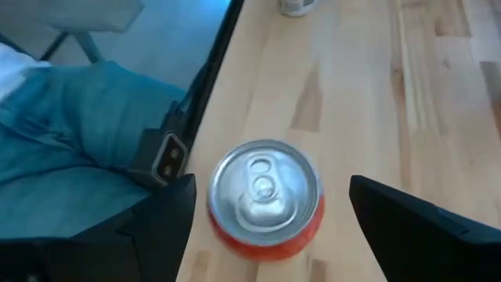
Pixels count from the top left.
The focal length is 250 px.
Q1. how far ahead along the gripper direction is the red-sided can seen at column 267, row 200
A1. 11 millimeters

